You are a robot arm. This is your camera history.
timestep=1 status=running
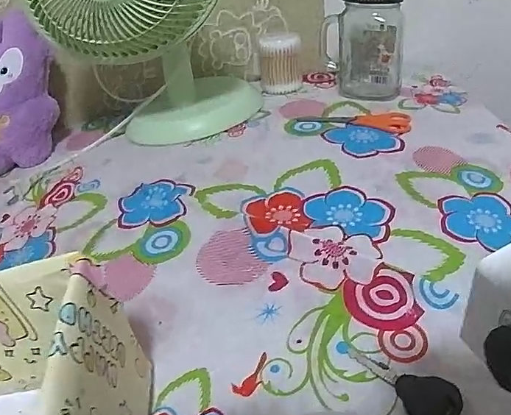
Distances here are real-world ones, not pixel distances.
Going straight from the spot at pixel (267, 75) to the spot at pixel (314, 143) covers 17.4 cm.
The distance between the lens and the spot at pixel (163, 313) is 29.7 cm.
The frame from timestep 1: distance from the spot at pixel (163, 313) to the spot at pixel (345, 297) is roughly 12.2 cm
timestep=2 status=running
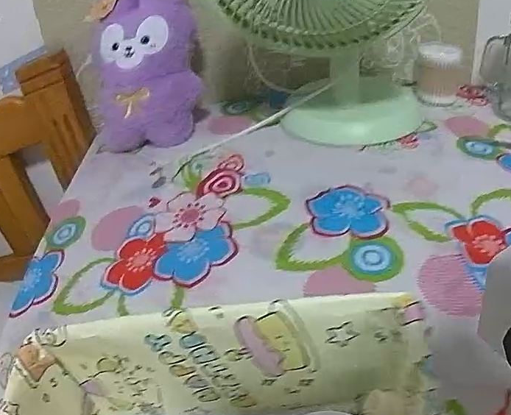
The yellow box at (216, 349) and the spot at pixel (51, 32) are 55.8 cm apart.
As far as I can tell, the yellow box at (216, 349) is 20.4 cm from the camera.
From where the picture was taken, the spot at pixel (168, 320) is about 19.8 cm away.
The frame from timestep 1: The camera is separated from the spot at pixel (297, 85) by 59.8 cm.
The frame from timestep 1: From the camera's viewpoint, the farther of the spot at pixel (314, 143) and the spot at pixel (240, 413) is the spot at pixel (314, 143).
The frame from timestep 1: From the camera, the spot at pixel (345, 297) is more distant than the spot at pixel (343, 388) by 5.5 cm.
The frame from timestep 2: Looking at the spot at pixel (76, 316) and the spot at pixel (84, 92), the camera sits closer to the spot at pixel (76, 316).
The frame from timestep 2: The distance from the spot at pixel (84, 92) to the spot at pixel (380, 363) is 58.3 cm.
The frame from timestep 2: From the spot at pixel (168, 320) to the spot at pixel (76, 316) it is 19.2 cm.
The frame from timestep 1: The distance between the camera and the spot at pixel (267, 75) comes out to 58.9 cm.
